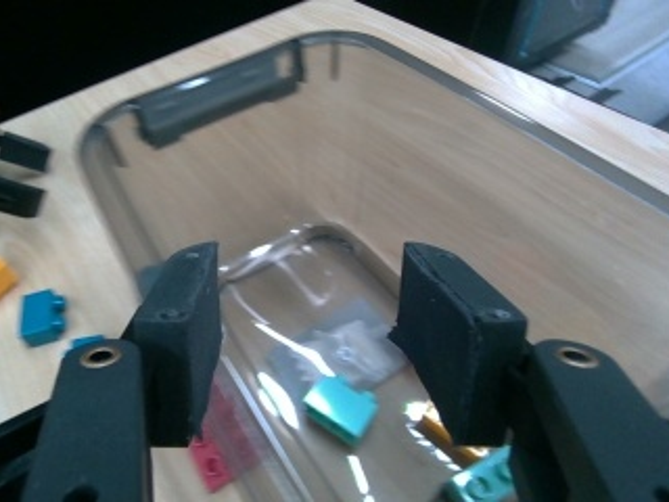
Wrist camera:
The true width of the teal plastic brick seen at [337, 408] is 1.3 inches.
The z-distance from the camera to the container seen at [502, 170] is 7.9 inches.
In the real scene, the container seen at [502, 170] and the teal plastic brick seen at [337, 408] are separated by 5.4 inches, point to point.
